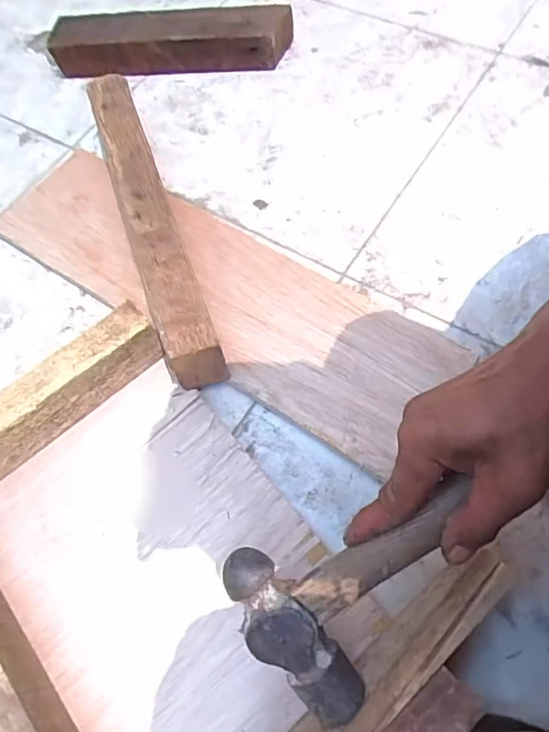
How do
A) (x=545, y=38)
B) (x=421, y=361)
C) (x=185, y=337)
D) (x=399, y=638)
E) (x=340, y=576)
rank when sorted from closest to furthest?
1. (x=340, y=576)
2. (x=399, y=638)
3. (x=185, y=337)
4. (x=421, y=361)
5. (x=545, y=38)

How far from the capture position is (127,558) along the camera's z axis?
1.424 ft

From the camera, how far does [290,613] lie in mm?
327

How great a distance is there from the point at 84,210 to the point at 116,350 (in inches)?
8.70

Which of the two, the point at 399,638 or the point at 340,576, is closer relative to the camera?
the point at 340,576

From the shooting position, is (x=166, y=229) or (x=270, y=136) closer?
(x=166, y=229)

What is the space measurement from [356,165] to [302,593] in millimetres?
477

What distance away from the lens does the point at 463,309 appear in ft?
1.729

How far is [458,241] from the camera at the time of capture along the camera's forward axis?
568 mm

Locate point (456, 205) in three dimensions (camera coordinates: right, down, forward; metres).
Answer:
(0.202, -0.179, 0.594)

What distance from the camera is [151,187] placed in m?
0.530

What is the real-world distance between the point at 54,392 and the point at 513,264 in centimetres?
46.0

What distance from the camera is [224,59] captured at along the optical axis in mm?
671

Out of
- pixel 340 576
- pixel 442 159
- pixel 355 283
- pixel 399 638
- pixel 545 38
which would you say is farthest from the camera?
pixel 545 38

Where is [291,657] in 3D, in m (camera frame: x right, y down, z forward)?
(0.010, 0.180, 0.330)

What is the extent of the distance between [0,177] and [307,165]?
14.55 inches

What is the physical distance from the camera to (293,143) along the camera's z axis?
635 mm

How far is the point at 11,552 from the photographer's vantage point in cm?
44.5

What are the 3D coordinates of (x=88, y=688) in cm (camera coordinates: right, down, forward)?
(-13.8, 23.9, 39.6)

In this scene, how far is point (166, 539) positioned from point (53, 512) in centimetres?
10.4

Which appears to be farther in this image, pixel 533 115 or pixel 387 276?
pixel 533 115

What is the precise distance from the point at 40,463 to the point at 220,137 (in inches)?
16.71

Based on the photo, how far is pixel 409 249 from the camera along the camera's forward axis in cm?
56.2
